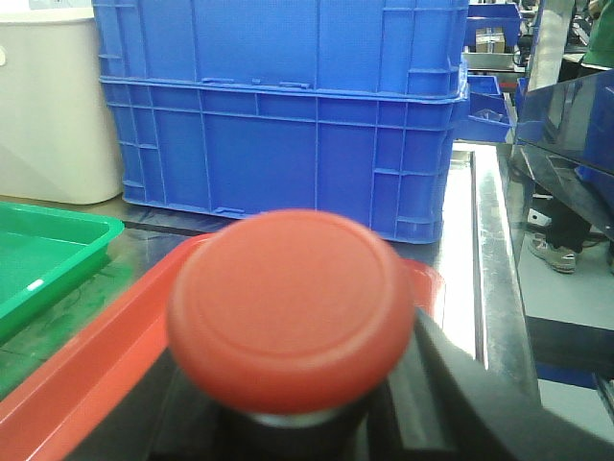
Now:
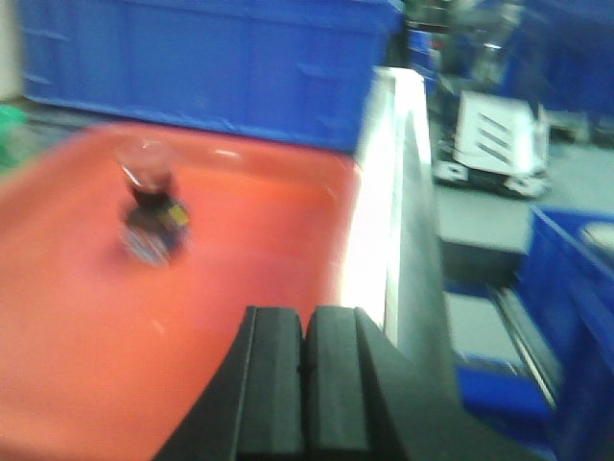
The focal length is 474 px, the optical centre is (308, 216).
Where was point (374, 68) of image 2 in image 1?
[447, 163]
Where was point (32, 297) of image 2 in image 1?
hidden
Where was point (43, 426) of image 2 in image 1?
out of view
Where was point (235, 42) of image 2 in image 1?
[308, 146]
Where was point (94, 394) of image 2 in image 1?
out of view
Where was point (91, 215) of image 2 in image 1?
hidden
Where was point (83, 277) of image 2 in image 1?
hidden
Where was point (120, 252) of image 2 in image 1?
hidden
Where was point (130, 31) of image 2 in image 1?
[213, 140]
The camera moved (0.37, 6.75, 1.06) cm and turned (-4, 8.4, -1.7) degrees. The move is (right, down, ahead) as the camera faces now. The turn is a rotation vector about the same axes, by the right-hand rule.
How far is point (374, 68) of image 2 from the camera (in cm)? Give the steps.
Same point in image 1: (447, 163)
Lens distortion: small
Without the rotation = (447, 163) rotated by (4, -8.4, 1.7) degrees = (377, 134)
Shift in y = 134 - 68 = 66 px
Pixels from centre = 134 - 216 = -82 px
Depth = (focal length · move down - pixels from centre · move ahead) / shift = (474 · 6.75 - (-82) · 1.06) / 66 = (3199.5 - (-86.92)) / 66 = 3286.42 / 66 = 49.8 cm
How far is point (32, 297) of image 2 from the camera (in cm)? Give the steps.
Same point in image 1: hidden, so can't triangulate
Depth ≈ 28.2 cm
